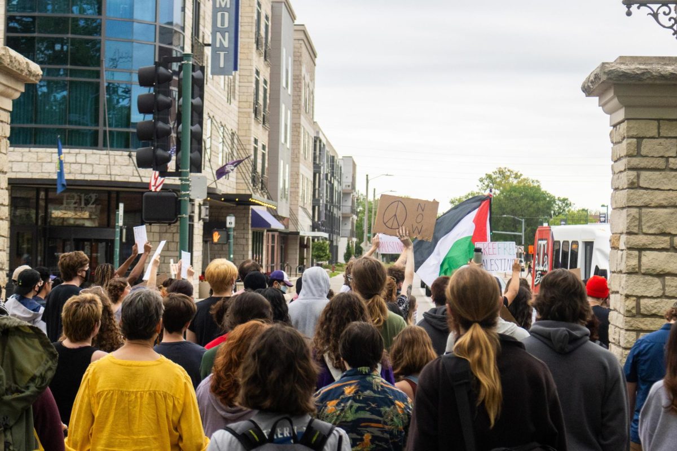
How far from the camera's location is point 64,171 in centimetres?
2488

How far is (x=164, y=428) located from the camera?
420 centimetres

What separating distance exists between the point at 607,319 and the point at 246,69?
32323 millimetres

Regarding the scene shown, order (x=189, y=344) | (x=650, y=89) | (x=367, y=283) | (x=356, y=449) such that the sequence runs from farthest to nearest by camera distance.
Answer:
(x=650, y=89), (x=367, y=283), (x=189, y=344), (x=356, y=449)

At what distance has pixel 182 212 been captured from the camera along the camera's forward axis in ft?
36.1

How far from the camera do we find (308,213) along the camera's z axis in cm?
6394

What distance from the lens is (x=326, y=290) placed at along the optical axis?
7211 millimetres

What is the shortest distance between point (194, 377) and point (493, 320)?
2384 mm

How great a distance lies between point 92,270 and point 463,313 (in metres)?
24.3

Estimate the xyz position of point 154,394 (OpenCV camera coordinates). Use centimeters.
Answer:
(-95, 87, 420)

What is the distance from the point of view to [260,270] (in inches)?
373

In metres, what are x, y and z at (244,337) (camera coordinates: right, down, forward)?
(-0.51, 0.61, 4.41)

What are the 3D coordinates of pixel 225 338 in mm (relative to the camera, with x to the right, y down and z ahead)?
(-697, 701, 5062)

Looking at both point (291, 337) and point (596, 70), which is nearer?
point (291, 337)

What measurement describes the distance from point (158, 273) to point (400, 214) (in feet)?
53.1

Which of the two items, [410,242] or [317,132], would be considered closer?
[410,242]

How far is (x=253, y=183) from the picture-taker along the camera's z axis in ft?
129

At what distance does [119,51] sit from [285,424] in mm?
24985

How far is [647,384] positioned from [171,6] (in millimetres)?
24553

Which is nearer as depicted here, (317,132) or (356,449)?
(356,449)

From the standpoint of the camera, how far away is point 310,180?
215 ft

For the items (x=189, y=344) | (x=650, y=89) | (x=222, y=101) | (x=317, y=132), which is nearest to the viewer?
(x=189, y=344)

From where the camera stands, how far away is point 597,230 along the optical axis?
2486cm
